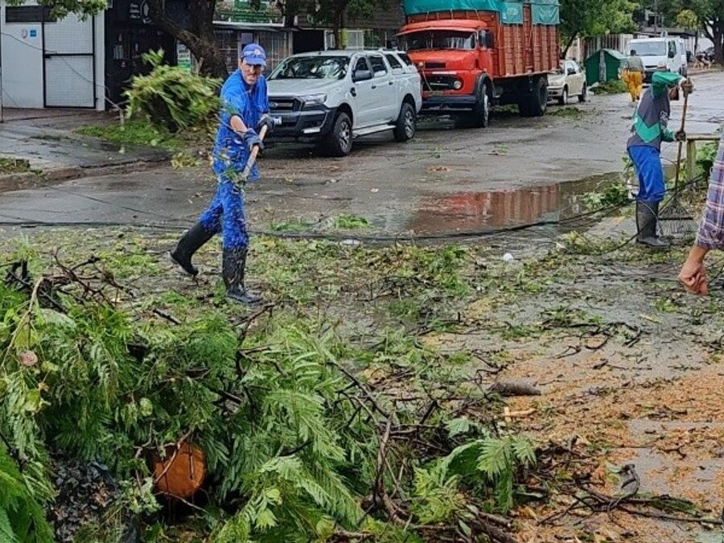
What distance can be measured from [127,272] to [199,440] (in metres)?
5.17

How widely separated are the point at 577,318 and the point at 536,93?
2471 cm

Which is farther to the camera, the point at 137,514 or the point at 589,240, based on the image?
the point at 589,240

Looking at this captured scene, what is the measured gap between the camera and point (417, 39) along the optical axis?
2759 centimetres

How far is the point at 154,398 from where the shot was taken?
423cm

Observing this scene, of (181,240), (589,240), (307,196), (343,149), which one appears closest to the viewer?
(181,240)

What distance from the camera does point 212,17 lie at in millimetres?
25143

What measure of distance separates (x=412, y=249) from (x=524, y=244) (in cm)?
153

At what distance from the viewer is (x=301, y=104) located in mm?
19647

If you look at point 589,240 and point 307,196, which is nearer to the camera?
point 589,240

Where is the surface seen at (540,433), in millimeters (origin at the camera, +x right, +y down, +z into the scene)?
(830, 750, 5451)

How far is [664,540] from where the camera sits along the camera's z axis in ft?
14.2

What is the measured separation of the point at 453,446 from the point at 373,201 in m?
9.53

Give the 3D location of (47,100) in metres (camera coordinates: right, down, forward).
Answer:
(-7.62, -4.14, 28.05)

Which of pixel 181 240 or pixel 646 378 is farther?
pixel 181 240

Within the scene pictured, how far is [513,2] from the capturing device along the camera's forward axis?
93.8ft

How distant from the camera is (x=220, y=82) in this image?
818cm

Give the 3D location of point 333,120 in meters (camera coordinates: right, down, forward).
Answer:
(-0.49, -2.57, 19.81)

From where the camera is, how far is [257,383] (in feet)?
14.2

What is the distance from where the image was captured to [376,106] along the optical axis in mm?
21934

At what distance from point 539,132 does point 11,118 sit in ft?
37.7

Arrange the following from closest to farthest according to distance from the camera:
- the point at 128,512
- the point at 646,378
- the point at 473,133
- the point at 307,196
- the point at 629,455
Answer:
the point at 128,512 < the point at 629,455 < the point at 646,378 < the point at 307,196 < the point at 473,133

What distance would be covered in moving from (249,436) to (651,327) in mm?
4100
